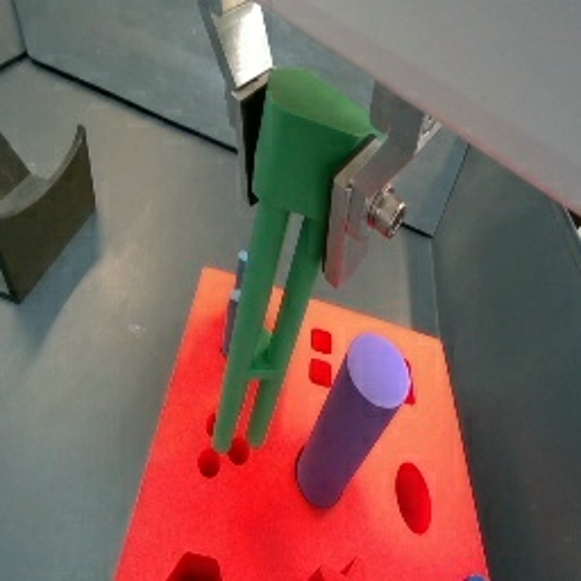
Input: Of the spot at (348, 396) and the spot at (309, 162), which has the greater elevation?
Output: the spot at (309, 162)
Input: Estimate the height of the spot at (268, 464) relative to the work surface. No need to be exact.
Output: ~5 centimeters
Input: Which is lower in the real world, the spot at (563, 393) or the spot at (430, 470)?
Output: the spot at (430, 470)
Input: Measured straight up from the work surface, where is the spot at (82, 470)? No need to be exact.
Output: ~0 centimeters
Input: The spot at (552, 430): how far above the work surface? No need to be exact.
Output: ~9 centimeters
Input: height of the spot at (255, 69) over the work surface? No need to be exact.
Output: ~23 centimeters
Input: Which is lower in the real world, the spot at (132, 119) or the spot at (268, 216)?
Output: the spot at (132, 119)
